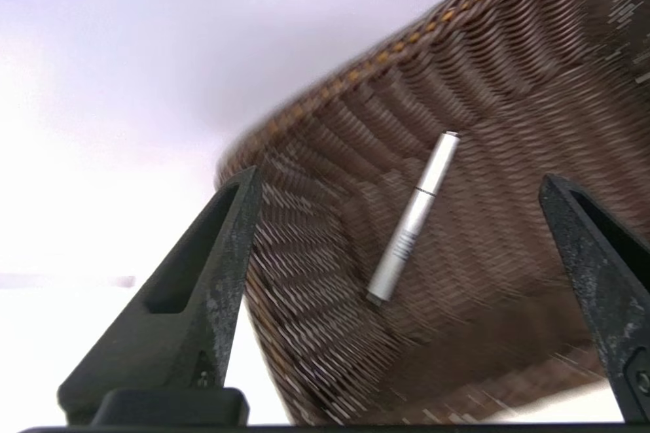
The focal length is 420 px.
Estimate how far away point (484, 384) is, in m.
0.198
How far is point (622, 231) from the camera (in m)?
0.099
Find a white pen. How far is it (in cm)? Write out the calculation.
Position in the image: (393, 260)
Edges: (374, 302), (452, 132)
Size in the image = sqrt((452 - 374)**2 + (302 - 132)**2) = 187 px
Real size ~ 13.9 cm
Distance = focal length * real size / size in the image = 420 * 13.9 / 187 = 31.2 cm
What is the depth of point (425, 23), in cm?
23.2
